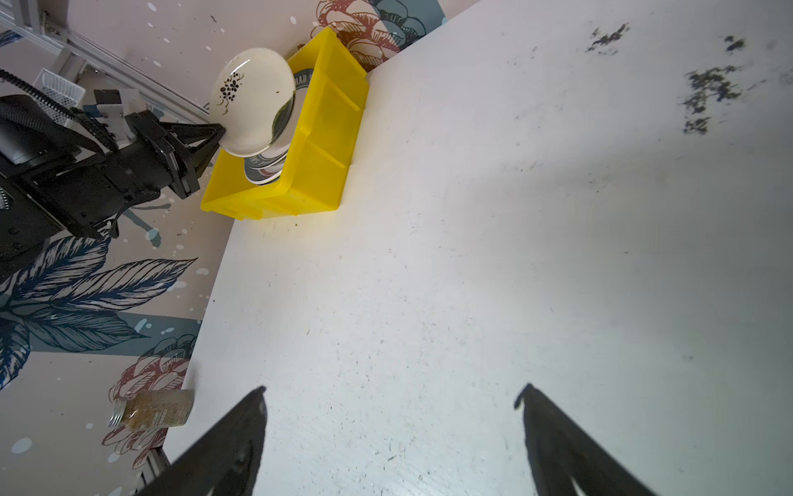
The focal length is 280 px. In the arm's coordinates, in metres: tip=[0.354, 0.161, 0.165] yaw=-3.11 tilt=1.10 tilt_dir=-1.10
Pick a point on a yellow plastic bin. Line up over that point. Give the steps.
Yellow plastic bin: pixel (307, 190)
Going straight down, the gripper lands at: (528, 397)
Error right in the image ≈ -0.218 m
Error up in the image ≈ 0.236 m
Image right, in the arm's axes = (cos(yaw), sin(yaw)) = (cos(-3.11), sin(-3.11)) = (-1.000, -0.032)
Image up, in the arm's axes = (-sin(yaw), cos(yaw)) = (0.032, -1.000)
Move = error right · image right + error up · image up = -0.218 · (-1.000, -0.032) + 0.236 · (0.032, -1.000) = (0.226, -0.229) m
Target = tip + move = (0.354, 0.161) + (0.226, -0.229) = (0.580, -0.068) m
Distance to move = √(0.226² + (-0.229)²) = 0.322 m
Already lined up (within 0.02 m)? 0.322 ≥ 0.02, so no
